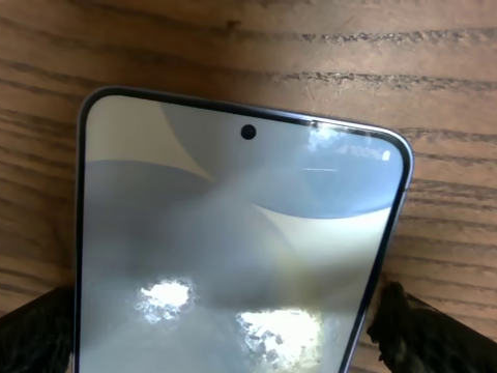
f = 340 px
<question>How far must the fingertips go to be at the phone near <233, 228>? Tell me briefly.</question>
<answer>The phone near <233, 228> lies roughly 1.1 inches from the fingertips.</answer>
